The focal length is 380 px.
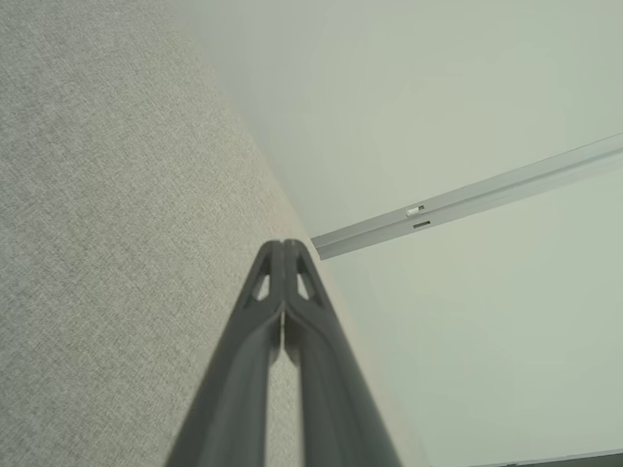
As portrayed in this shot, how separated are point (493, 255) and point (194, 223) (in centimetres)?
75.9

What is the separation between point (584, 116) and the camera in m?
0.67

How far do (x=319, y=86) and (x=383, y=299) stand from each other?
52.7 centimetres

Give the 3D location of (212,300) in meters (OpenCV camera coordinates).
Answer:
(-0.068, 0.046, 0.251)

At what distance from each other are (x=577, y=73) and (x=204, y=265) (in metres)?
0.69

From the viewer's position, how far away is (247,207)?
0.34m

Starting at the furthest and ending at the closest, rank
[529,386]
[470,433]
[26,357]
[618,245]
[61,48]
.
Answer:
[470,433] > [529,386] > [618,245] > [61,48] > [26,357]

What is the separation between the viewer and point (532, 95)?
0.66 meters

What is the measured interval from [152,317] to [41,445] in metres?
0.08

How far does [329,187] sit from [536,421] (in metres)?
0.92

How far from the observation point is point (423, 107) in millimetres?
693

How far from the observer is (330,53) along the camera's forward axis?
0.66m

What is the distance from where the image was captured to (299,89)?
0.69 metres

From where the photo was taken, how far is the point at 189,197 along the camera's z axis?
26.5cm

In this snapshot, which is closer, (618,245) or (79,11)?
(79,11)

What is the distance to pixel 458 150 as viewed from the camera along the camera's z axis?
730 millimetres

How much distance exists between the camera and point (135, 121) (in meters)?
0.24

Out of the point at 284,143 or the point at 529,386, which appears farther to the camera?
the point at 529,386

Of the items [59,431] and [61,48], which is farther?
[61,48]

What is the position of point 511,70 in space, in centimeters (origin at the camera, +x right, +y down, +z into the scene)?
(32.7, -26.9, 64.4)

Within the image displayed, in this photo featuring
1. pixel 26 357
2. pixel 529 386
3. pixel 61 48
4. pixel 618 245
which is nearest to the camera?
pixel 26 357

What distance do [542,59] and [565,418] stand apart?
0.98 meters

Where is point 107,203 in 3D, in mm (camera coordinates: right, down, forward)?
(-112, -17, 195)
